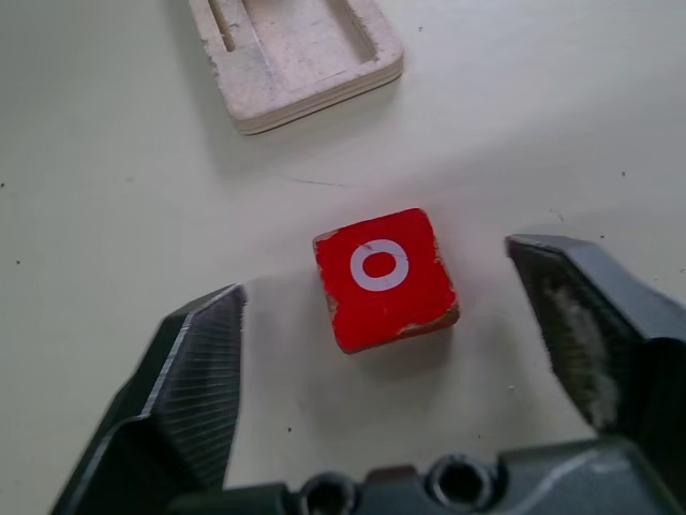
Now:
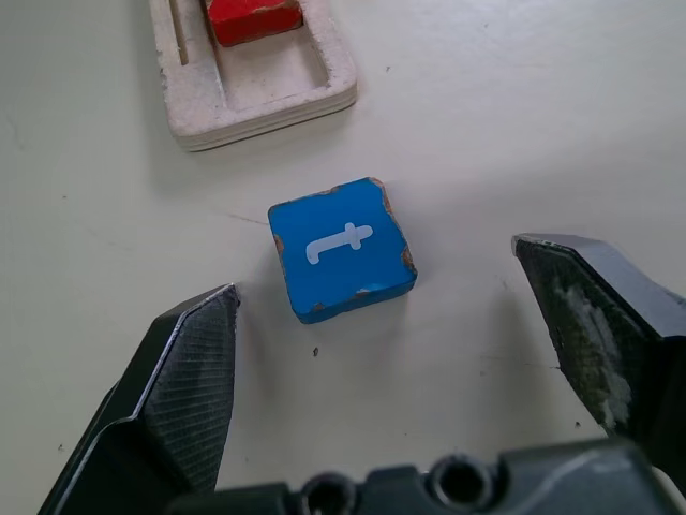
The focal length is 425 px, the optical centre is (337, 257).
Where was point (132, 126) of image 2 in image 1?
[185, 115]
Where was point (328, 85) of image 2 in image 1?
[376, 58]
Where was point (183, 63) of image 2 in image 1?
[230, 50]
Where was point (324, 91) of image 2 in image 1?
[373, 65]
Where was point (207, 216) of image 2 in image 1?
[274, 194]
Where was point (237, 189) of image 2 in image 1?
[299, 166]
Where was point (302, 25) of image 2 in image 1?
[339, 2]
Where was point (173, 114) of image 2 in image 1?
[230, 99]
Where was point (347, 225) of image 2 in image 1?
moved
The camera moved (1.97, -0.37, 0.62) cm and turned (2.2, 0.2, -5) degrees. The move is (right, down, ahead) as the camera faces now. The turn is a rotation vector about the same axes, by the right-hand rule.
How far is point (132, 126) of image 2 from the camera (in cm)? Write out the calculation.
Same point in image 1: (185, 115)
Lens distortion: small
Corrected for the turn = (185, 115) rotated by (-2.2, -0.2, 5) degrees = (197, 120)
Shift in x = 197 − 132 = 65 px
Pixels from centre = 197 − 337 = -140 px
Depth = (focal length × move right − pixels from centre × move ahead) / shift = (425 × 1.97 − (-140) × 0.62) / 65 = (837.25 − (-86.8)) / 65 = 924.05 / 65 = 14.2 cm
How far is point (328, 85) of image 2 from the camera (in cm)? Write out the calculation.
Same point in image 1: (376, 58)
Lens distortion: small
Corrected for the turn = (376, 58) rotated by (-2.2, -0.2, 5) degrees = (390, 82)
Shift in x = 390 − 328 = 62 px
Pixels from centre = 390 − 337 = 53 px
Depth = (focal length × move right − pixels from centre × move ahead) / shift = (425 × 1.97 − 53 × 0.62) / 62 = (837.25 − 32.86) / 62 = 804.39 / 62 = 13.0 cm
